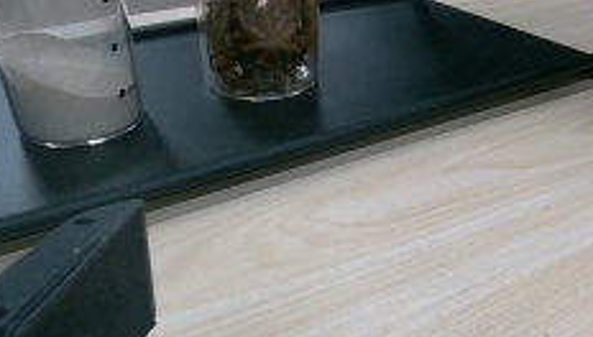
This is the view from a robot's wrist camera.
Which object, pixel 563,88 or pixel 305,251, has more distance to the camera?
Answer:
Pixel 563,88.
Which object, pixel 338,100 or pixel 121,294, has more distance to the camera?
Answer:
Pixel 338,100.
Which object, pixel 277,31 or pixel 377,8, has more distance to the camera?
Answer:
Pixel 377,8.
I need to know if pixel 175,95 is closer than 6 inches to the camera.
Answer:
Nope.
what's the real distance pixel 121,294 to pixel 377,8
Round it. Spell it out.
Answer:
Sixteen inches.
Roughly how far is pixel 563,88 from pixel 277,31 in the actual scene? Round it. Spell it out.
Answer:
Seven inches.
